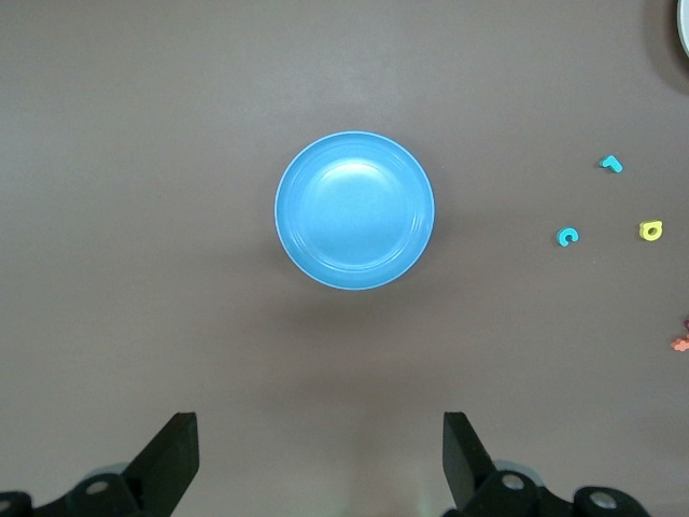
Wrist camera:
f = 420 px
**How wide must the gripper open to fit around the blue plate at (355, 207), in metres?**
0.197 metres

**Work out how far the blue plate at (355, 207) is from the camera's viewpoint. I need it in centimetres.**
53.3 centimetres

